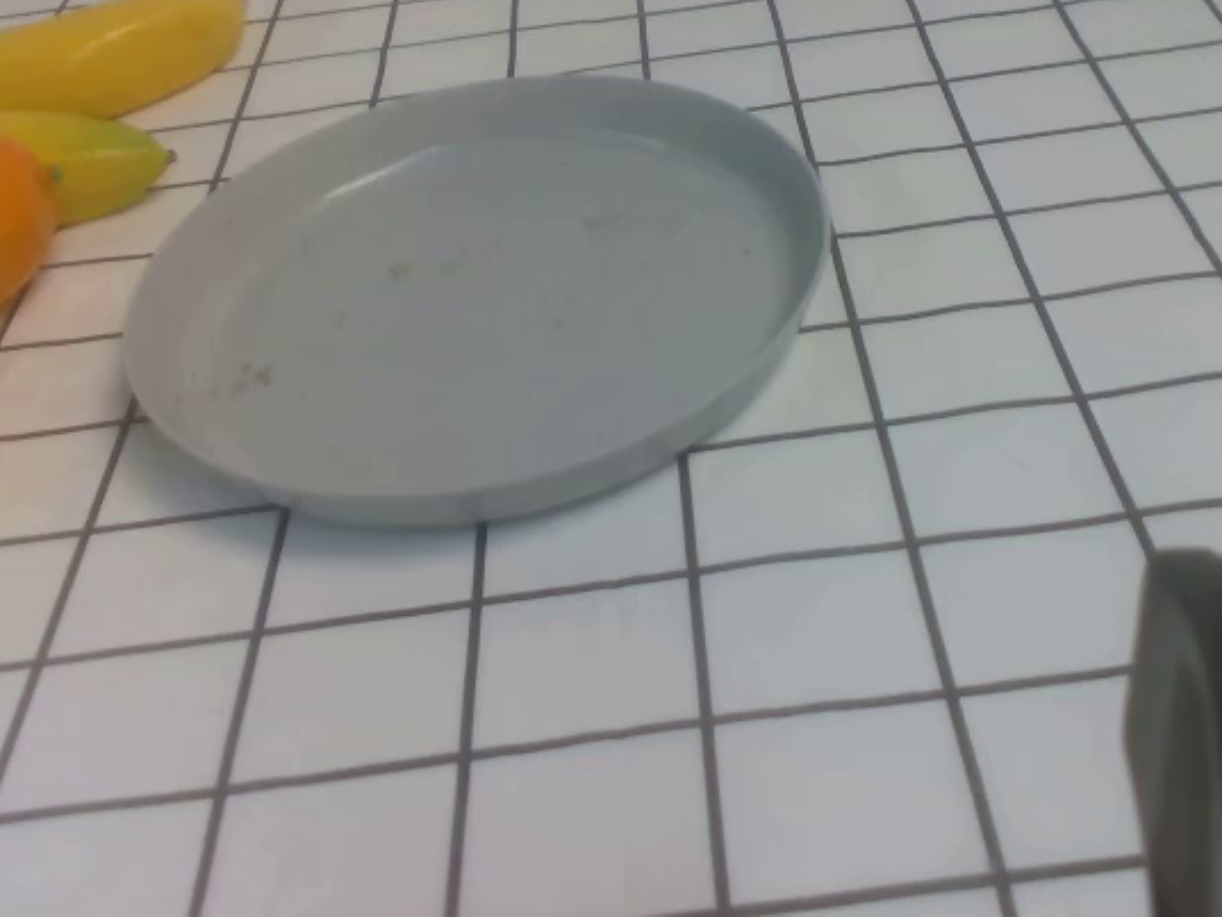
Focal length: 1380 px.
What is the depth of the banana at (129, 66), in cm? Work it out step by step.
Actual size ≈ 3.7 cm
Edges: (111, 1), (141, 106)
Size in pixels = √((141 − 111)² + (106 − 1)²) = 109 px
Depth = focal length × actual size ÷ size in pixels = 1380 × 3.7 ÷ 109 = 46.8 cm
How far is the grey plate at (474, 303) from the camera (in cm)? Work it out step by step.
Actual size ≈ 18.7 cm
Edges: (127, 373), (826, 233)
Size in pixels = √((826 − 127)² + (373 − 233)²) = 713 px
Depth = focal length × actual size ÷ size in pixels = 1380 × 18.7 ÷ 713 = 36.2 cm
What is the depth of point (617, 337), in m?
0.371
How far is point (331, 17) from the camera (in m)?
0.550
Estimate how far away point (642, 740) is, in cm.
27.5
